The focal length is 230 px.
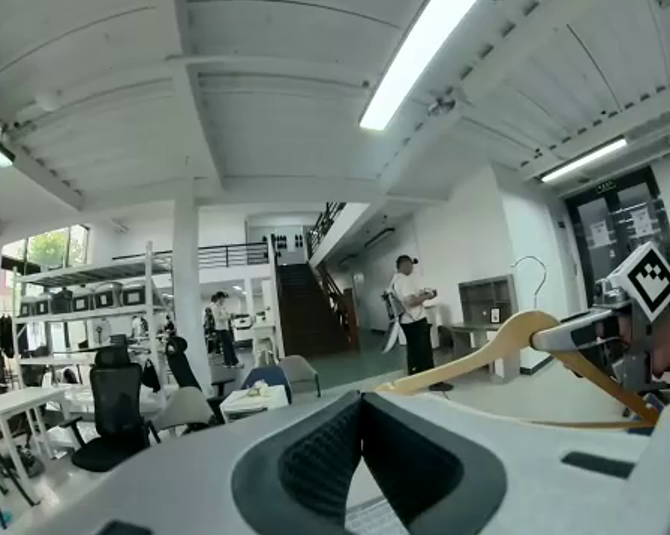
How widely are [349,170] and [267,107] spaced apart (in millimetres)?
1288

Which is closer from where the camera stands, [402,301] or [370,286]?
[402,301]

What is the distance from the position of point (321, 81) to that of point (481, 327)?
114.54 inches

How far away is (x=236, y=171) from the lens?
237.8 centimetres

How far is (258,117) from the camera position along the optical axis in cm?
169.3

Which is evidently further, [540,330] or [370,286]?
[370,286]

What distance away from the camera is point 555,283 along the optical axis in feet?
7.98

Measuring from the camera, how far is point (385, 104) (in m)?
1.26

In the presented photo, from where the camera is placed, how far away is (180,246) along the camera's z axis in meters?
2.17

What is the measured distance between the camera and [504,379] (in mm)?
2018

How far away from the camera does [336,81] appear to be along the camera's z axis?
56.28 inches

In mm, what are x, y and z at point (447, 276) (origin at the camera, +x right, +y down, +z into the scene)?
(1791, 127, 3350)

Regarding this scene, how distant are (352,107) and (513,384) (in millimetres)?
3275

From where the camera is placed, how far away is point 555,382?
5.304ft

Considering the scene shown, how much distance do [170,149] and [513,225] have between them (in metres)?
3.86

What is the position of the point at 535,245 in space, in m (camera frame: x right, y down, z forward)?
(2.722, -0.359, 2.427)

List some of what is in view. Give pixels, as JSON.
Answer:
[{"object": "hanger", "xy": [501, 348]}]

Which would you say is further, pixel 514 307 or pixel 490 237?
pixel 490 237
